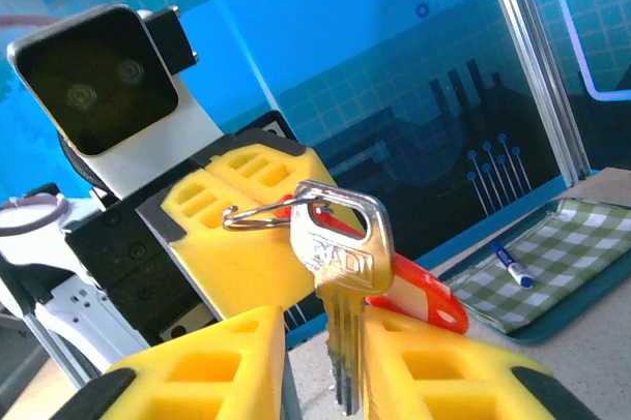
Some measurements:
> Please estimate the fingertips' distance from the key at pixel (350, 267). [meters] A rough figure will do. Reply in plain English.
Straight-line range from the fingertips to the key at pixel (350, 267): 0.02 meters.
